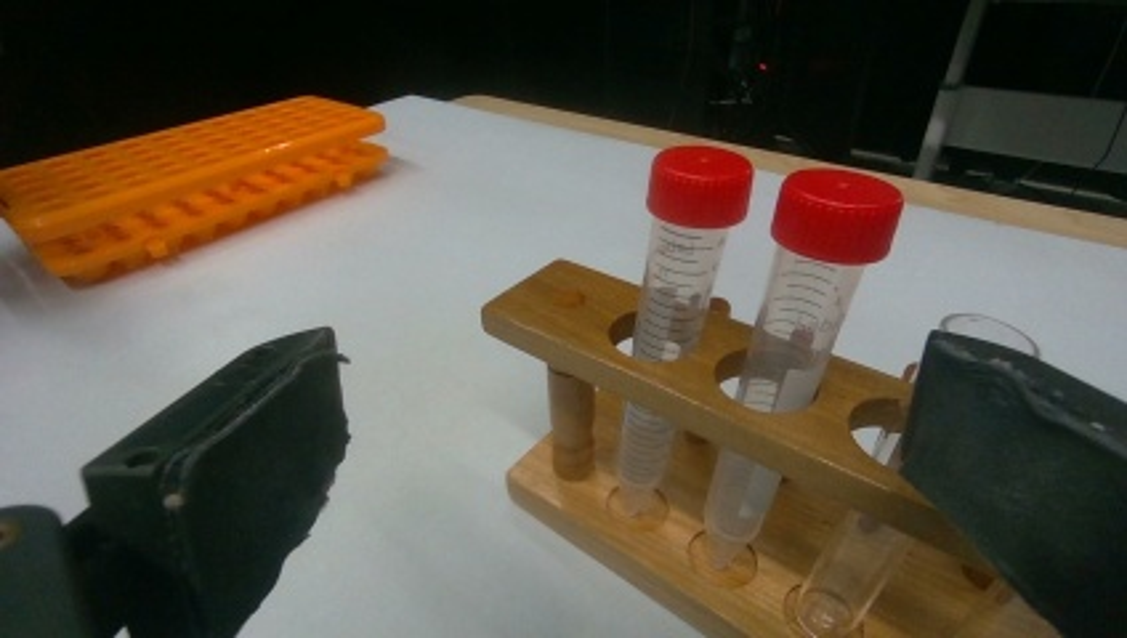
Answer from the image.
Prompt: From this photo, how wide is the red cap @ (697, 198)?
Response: I'd say 20mm.

